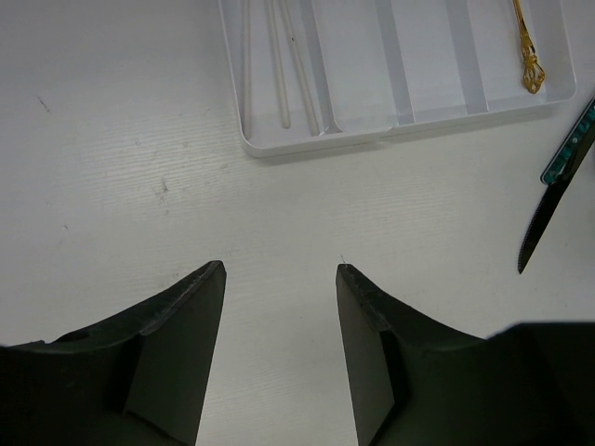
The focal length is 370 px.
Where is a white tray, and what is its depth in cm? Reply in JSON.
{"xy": [395, 67], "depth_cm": 37.5}
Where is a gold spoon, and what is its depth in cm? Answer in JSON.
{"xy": [534, 76], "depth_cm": 39.2}
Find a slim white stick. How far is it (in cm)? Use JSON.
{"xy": [310, 115], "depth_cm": 36.1}
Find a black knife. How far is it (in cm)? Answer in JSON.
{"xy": [556, 190], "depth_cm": 40.0}
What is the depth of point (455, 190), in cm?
38.7
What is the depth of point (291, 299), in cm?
36.1
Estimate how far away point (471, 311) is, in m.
0.387
